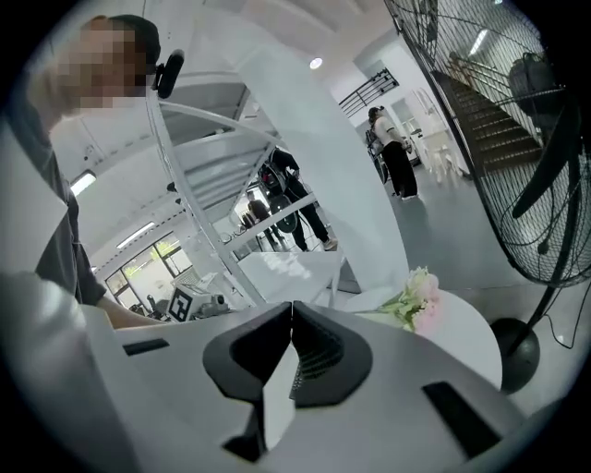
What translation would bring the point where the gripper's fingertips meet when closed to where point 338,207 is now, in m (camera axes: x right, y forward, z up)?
(0.183, 0.457, 0.167)

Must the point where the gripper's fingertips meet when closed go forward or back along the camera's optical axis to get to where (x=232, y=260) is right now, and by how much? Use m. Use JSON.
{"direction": "forward", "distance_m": 0.307}

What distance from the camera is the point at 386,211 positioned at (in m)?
0.533

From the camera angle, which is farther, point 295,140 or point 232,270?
point 295,140

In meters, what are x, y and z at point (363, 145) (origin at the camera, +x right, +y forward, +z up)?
(0.280, 0.491, 0.372)

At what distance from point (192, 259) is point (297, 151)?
16.592 ft

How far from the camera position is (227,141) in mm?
534

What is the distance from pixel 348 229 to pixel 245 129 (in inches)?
24.93

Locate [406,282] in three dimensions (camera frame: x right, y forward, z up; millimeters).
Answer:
(284, 294, -122)

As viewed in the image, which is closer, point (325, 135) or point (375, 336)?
point (375, 336)

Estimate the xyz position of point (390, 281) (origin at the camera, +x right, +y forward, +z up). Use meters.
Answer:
(0.447, 0.574, -0.221)

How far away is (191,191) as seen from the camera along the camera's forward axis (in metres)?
0.362

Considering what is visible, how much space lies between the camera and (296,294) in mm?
722

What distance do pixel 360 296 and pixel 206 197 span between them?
1225 millimetres

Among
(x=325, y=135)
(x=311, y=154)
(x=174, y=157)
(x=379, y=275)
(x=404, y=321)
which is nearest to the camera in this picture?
(x=404, y=321)

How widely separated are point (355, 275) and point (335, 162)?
1.814 ft

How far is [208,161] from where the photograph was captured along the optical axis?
592mm

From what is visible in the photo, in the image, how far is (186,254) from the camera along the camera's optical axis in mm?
3990

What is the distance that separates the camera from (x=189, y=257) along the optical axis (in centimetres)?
400.9

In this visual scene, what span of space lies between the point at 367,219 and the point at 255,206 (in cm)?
344.9

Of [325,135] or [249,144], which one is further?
[249,144]

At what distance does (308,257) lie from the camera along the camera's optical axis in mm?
1072

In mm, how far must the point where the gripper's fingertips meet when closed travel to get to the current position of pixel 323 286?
630

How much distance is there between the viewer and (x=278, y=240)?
4091 mm

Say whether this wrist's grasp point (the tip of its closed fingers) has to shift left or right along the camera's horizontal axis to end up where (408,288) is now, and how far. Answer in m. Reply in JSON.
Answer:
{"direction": "right", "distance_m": 0.281}

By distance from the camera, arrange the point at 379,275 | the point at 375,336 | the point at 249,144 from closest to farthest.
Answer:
the point at 375,336 < the point at 379,275 < the point at 249,144

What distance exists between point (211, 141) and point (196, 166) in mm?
187
